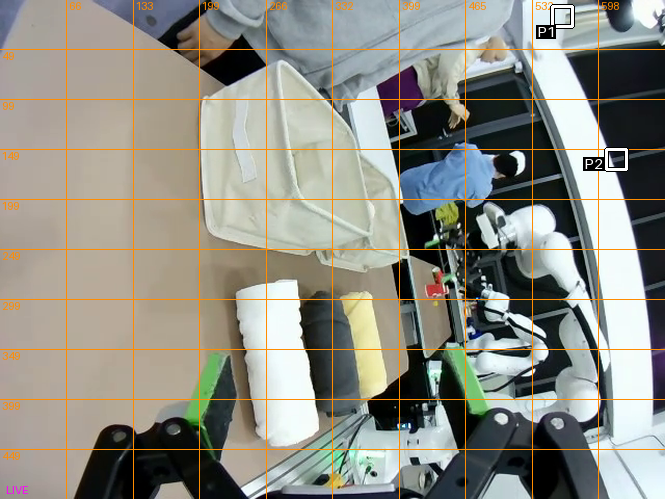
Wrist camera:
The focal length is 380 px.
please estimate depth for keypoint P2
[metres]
3.41

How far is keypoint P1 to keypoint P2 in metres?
1.79

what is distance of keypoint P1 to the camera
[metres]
3.09

